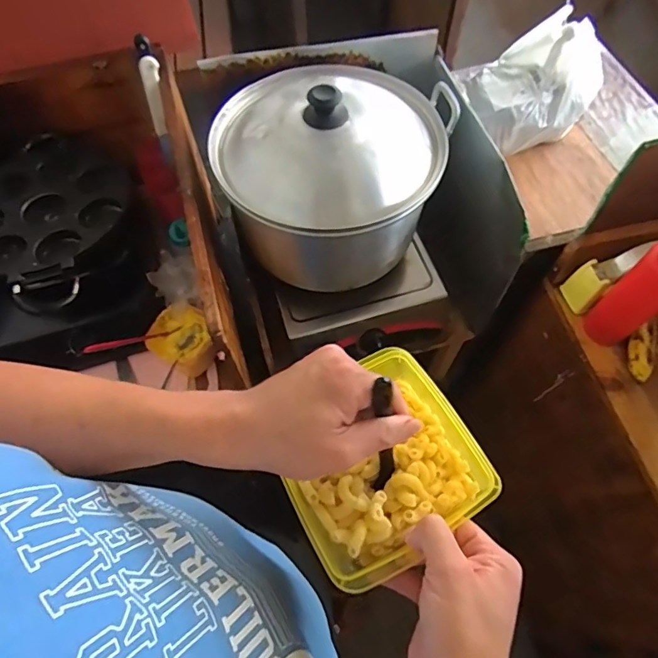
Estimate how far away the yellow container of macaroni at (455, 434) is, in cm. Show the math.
Endpoints: (305, 534), (458, 413)
True span ≈ 15.5 cm
Apparent span = sqrt((458 - 305)^2 + (534 - 413)^2) = 195 px
Focal length ≈ 480 px
Distance from the camera = focal length * true span / apparent span = 480 * 15.5 / 195 = 38.2 cm
